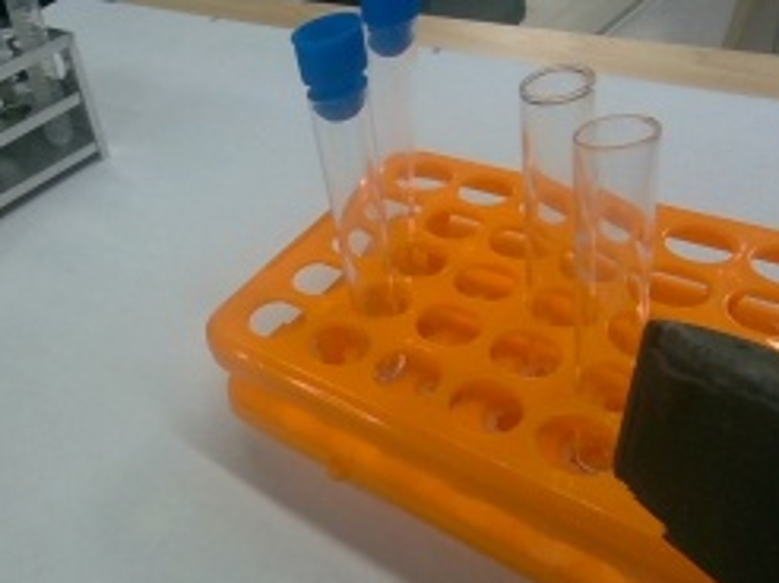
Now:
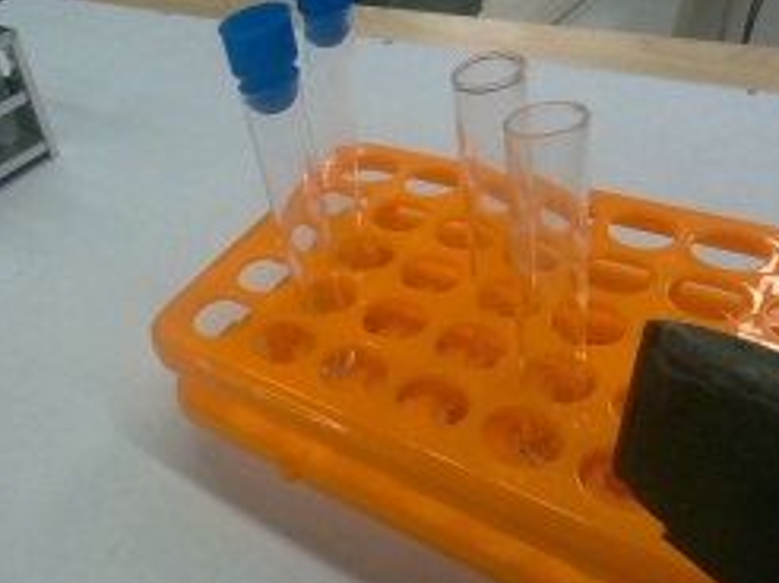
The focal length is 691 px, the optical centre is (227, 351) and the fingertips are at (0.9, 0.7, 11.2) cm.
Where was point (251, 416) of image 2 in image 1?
[302, 416]
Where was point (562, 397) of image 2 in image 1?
[614, 406]
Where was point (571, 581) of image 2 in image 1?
out of view
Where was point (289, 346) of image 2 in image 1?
[341, 349]
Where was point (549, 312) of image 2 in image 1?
[606, 322]
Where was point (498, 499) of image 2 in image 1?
[550, 504]
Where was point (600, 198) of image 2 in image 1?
[661, 211]
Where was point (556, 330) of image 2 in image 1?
[612, 340]
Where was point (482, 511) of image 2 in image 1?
[533, 516]
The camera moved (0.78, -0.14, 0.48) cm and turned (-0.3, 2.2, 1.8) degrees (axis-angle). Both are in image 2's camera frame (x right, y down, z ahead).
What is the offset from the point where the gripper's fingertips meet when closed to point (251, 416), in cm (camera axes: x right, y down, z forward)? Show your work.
Match in image 1: (302, 416)
Lens distortion: small
With the camera's turn undone = (302, 416) rotated by (0.3, -2.2, -1.8) degrees = (277, 410)
Parallax in x = 277 - 251 = 26 px
Pixels from centre = 277 - 227 = 50 px
Depth = (focal length × move right - pixels from centre × move ahead) / parallax = (691 × 0.78 - 50 × 0.48) / 26 = (538.98 - 24) / 26 = 514.98 / 26 = 19.8 cm
Right of the camera = (x - centre x) × depth / focal length = (251 - 227) × 19.8 / 691 = 0.7 cm
Down from the camera = (y - centre y) × depth / focal length = (416 - 351) × 19.8 / 691 = 1.9 cm
Offset = (right, down, depth) - fingertips = (0.7, 1.9, 19.8) - (0.9, 0.7, 11.2) = (-0.2, 1.2, 8.6) cm
Between the fingers? no
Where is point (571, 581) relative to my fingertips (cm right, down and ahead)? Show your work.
Match in image 1: out of view, so can't triangulate
Estimated depth ≈ 15.9 cm
Right of the camera = (x - centre x) × depth / focal length = (571 - 227) × 15.9 / 691 = 7.9 cm
Down from the camera = (y - centre y) × depth / focal length = (581 - 351) × 15.9 / 691 = 5.3 cm
Offset = (right, down, depth) - fingertips = (7.9, 5.3, 15.9) - (0.9, 0.7, 11.2) = (7.0, 4.6, 4.7) cm
Between the fingers? no
